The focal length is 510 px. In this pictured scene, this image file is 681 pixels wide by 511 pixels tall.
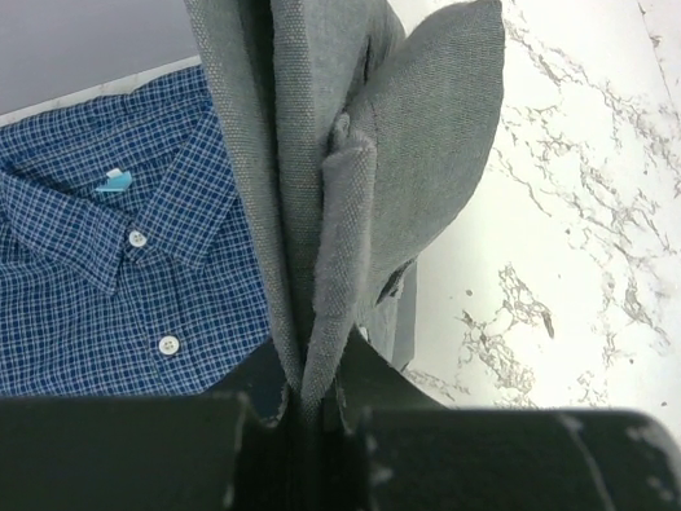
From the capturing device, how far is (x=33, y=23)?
0.283m

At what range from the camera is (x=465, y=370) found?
14.78 inches

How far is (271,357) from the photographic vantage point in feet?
0.313

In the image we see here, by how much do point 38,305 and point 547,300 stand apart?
14.39 inches

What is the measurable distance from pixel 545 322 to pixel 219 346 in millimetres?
233

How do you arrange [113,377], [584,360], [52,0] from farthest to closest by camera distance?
[584,360]
[113,377]
[52,0]

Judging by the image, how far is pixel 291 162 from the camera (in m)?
0.084

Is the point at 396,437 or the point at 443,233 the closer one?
the point at 396,437

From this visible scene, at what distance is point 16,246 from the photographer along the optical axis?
1.184 ft

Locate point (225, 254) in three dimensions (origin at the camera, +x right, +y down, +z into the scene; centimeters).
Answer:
(-8.0, -0.1, 35.0)

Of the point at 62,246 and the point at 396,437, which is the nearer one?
the point at 396,437

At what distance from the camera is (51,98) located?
38.3 cm

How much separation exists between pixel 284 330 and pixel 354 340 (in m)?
0.020

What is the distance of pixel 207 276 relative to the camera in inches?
13.74

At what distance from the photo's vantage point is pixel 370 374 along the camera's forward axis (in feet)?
0.288

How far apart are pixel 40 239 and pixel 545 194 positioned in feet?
1.199

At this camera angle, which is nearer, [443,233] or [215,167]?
[215,167]

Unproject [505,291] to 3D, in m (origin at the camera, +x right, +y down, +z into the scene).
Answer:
(0.120, 0.026, 0.376)

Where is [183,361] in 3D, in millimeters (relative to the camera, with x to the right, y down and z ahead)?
(-106, 71, 338)

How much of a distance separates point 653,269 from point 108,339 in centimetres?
38.9

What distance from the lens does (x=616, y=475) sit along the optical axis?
31 millimetres

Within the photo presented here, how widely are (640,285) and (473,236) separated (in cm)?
12.5

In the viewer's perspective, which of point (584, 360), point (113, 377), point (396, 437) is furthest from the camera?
point (584, 360)
